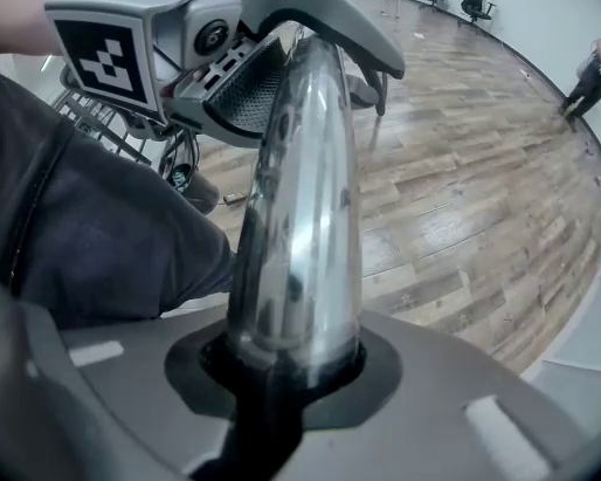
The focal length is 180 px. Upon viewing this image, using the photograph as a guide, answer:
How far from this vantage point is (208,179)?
104.6 cm

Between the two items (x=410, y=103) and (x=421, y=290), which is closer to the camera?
(x=421, y=290)

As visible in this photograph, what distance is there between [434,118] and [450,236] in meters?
0.835

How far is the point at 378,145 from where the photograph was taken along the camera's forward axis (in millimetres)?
904

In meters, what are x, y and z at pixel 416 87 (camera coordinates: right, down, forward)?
(0.966, -1.178, 0.965)

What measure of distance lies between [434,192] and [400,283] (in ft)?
1.666

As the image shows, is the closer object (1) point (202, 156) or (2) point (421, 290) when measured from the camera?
(2) point (421, 290)

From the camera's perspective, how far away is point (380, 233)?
80.0cm

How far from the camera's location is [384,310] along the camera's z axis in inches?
28.51

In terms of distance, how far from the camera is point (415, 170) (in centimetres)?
83.5

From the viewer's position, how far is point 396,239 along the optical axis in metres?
0.782

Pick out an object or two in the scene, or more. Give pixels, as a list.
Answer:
- person [599, 64]
- wand [306, 190]

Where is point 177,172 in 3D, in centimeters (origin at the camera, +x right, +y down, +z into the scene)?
(-69.9, -36.7, 82.3)

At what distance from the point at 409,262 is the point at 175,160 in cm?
167.9

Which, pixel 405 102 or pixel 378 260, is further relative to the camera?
pixel 405 102

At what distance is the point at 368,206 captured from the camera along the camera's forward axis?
0.838 m

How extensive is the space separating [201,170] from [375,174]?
3.724 ft

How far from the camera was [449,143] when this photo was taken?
32.68 inches
